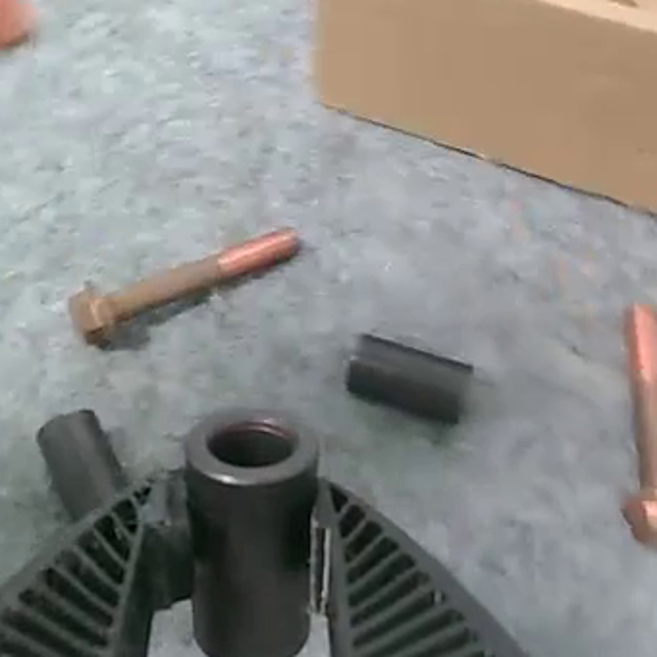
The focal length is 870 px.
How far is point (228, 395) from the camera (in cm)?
25.8
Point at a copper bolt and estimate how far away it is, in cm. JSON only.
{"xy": [97, 315], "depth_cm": 25.4}
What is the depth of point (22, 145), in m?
0.308
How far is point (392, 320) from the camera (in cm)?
27.1
